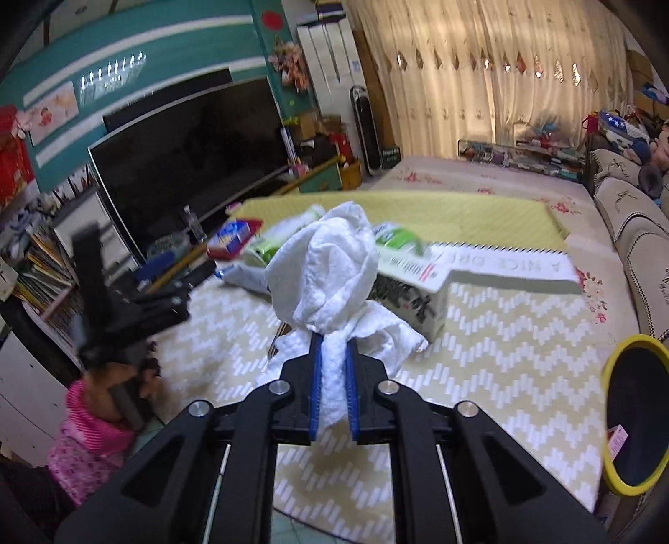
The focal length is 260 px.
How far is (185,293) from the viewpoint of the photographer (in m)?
0.20

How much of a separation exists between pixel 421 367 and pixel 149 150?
1750 mm

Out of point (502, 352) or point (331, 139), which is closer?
point (502, 352)

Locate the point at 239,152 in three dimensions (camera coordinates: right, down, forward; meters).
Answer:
(-0.693, -0.920, 1.699)

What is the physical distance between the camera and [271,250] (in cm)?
33.5

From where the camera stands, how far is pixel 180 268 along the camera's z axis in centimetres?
128.8

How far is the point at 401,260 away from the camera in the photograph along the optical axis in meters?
0.21

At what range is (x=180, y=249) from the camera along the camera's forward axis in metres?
1.30

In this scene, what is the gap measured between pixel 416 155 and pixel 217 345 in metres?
2.88

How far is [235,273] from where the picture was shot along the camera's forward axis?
0.35 meters

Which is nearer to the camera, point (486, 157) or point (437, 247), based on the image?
point (437, 247)

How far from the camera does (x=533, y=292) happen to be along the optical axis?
22.9 centimetres

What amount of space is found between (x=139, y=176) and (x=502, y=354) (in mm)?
1760

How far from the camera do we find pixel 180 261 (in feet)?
4.27

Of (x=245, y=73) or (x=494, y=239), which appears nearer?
(x=494, y=239)

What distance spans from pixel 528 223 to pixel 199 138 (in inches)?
72.61

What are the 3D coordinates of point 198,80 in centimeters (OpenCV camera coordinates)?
(-98.0, -143.1, 128.9)
